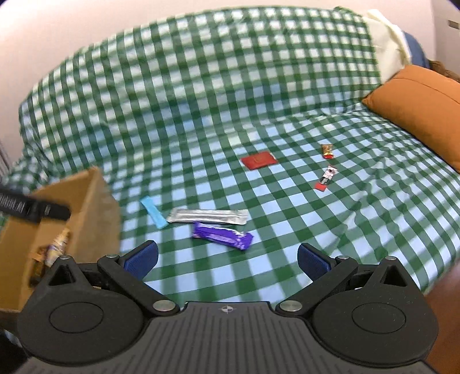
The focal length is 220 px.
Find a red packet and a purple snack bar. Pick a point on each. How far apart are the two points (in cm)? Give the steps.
Red packet: pixel (264, 158), depth ≈ 54.9 cm
Purple snack bar: pixel (227, 236), depth ≈ 36.3 cm
Offset in the image plane ≈ 18.8 cm
Depth offset = 54.9 - 36.3 = 18.6 cm
Distance = √(offset in the image plane² + depth offset²) = √(18.8² + 18.6²) = 26.4 cm
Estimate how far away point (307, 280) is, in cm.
28.4
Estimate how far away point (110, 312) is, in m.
0.048
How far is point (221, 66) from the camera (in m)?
0.597
